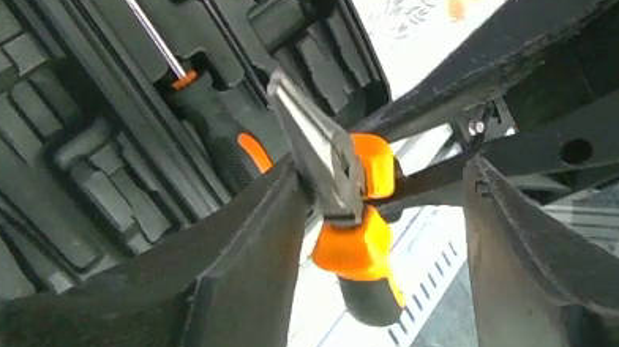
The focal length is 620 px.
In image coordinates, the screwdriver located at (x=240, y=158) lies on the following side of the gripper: left.
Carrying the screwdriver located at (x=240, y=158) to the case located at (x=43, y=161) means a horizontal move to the left in the frame.
